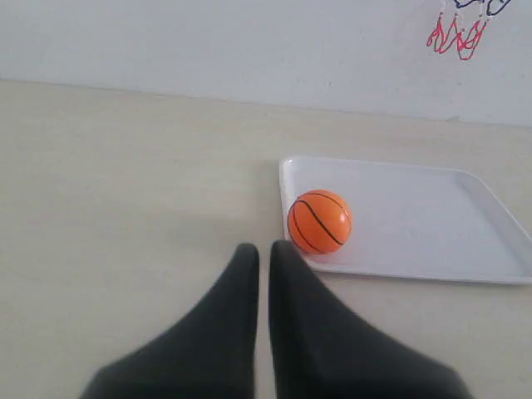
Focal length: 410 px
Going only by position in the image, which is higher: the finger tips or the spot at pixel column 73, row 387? The finger tips.
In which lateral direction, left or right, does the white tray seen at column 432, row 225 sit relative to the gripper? Right.
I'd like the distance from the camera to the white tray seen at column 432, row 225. 17.6in.
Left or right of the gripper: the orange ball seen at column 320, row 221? Right.
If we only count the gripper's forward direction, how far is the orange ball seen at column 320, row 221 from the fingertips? 8.6in.
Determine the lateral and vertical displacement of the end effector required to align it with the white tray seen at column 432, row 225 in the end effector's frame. 7.1in right, 5.1in down.
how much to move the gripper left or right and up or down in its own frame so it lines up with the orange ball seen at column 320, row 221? 1.8in right, 3.4in down.
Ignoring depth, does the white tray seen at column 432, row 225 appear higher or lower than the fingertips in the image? Higher.
